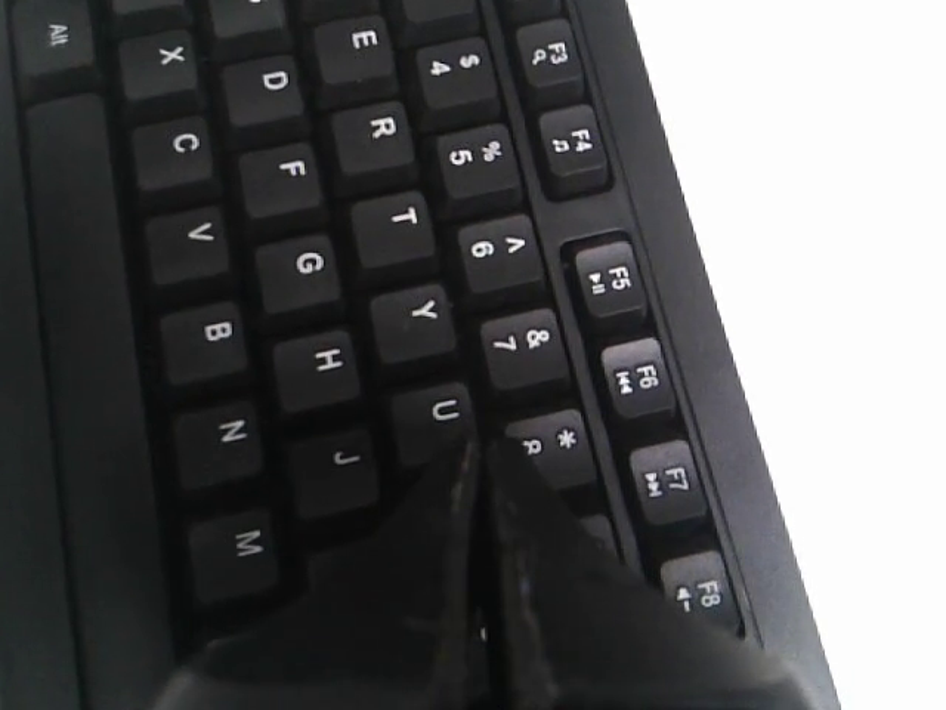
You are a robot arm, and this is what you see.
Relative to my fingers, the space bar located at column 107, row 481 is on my left.
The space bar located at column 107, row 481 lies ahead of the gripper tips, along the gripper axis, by 1.1 centimeters.
